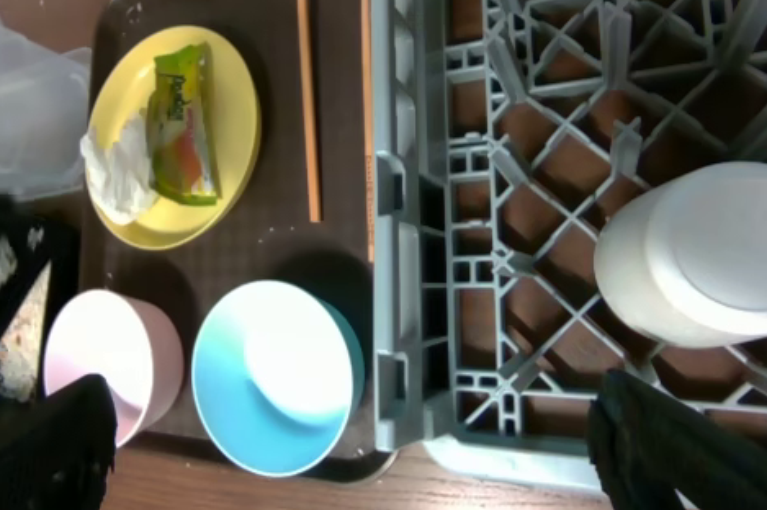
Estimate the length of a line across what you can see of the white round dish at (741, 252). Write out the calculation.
Real span ≈ 5.8 cm
Edge pixels: (702, 169), (745, 342)
Apparent span = sqrt((745 - 702)^2 + (342 - 169)^2) = 178 px
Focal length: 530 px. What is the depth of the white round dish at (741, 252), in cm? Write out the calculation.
Distance from the camera = focal length * real span / apparent span = 530 * 5.8 / 178 = 17.3 cm
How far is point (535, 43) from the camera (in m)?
0.318
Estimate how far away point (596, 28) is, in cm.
30.4
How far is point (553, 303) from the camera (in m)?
0.299
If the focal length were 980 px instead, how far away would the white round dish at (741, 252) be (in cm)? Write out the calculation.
Distance from the camera = focal length * real span / apparent span = 980 * 5.8 / 178 = 31.9 cm
